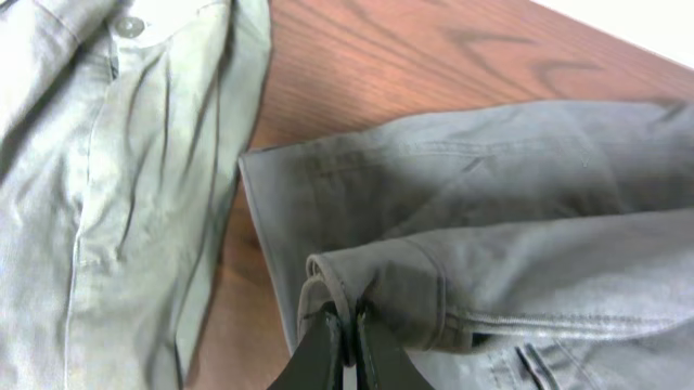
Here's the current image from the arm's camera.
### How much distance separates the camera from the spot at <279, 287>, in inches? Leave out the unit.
8.0

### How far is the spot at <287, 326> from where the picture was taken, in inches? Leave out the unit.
7.8

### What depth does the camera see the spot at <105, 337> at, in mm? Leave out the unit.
141

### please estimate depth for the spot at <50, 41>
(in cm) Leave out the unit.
16.7

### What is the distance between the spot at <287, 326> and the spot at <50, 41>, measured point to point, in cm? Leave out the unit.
18.5

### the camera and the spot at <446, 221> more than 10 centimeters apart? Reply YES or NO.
YES

